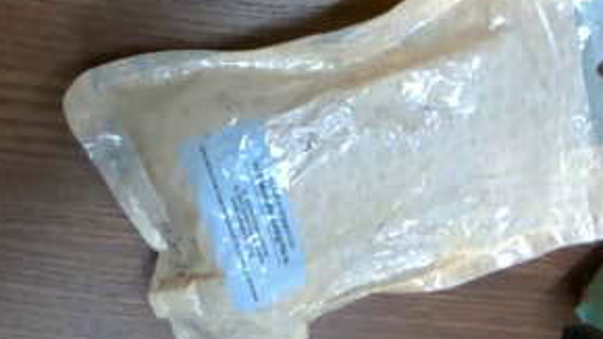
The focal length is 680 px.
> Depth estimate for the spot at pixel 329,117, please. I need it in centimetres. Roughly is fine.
26 centimetres
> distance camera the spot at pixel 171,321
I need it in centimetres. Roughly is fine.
30 centimetres
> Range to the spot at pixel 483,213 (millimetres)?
302 millimetres
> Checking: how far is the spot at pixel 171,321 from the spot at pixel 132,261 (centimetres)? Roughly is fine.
3 centimetres
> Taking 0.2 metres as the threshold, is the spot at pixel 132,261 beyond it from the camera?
yes
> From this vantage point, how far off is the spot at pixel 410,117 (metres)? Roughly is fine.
0.27 metres
